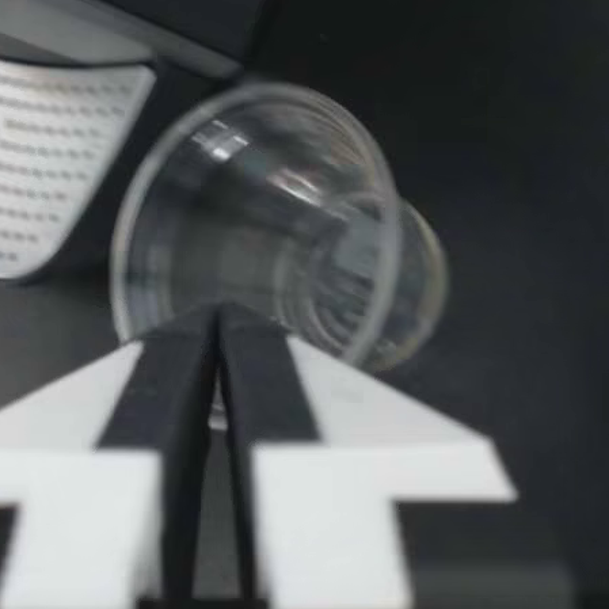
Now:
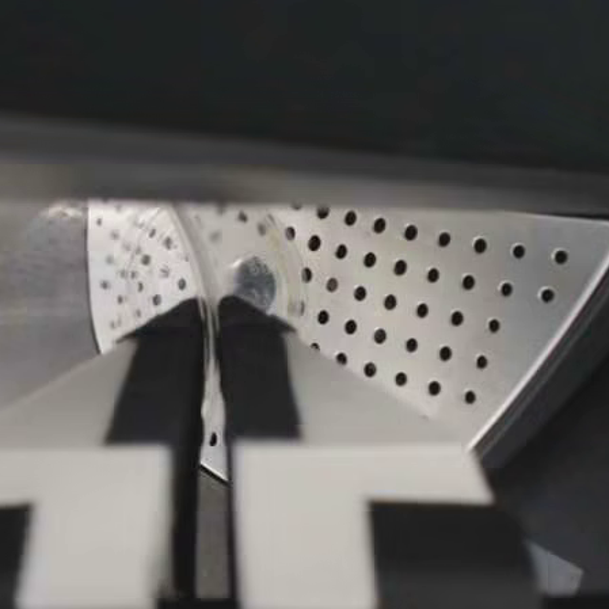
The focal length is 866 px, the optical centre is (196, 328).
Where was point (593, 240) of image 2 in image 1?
[133, 75]
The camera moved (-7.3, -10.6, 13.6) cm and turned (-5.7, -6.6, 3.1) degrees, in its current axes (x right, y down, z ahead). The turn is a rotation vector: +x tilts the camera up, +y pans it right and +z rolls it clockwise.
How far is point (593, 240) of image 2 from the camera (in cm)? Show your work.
In image 1: (133, 75)
Lens distortion: small
With the camera's turn undone = (133, 75) rotated by (5.7, 6.6, -3.1) degrees = (216, -20)
Shift in x = 216 - 593 = -377 px
Pixels from centre = 216 - 196 = 20 px
Depth = (focal length * move right - pixels from centre * move ahead) / shift = (866 * (-7.3) - 20 * 13.6) / (-377) = (-6321.8 - 272) / (-377) = -6593.8 / (-377) = 17.5 cm
